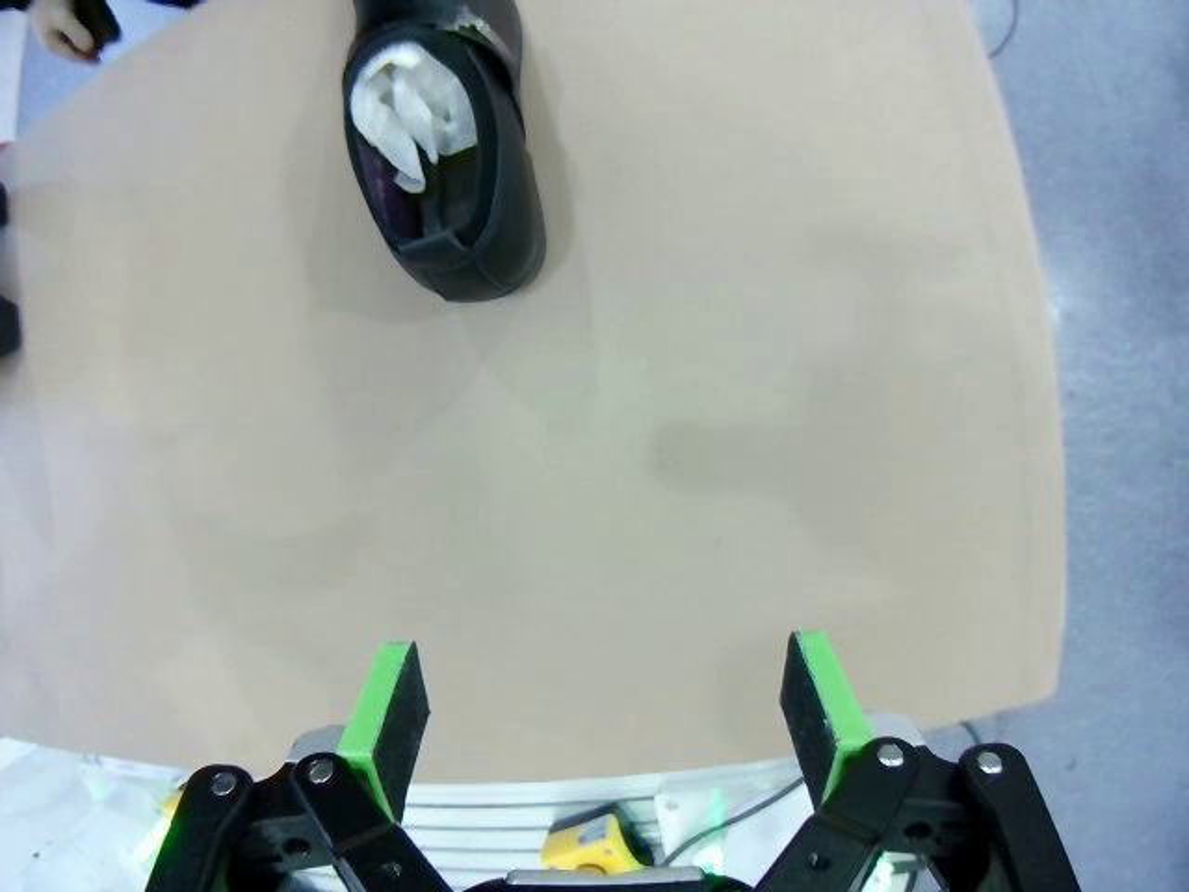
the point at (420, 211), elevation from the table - 8 centimetres.
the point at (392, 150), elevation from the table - 8 centimetres.
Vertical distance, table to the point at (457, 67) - 8 centimetres.
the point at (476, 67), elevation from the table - 8 centimetres.
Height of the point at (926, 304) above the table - 0 centimetres.
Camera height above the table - 36 centimetres.
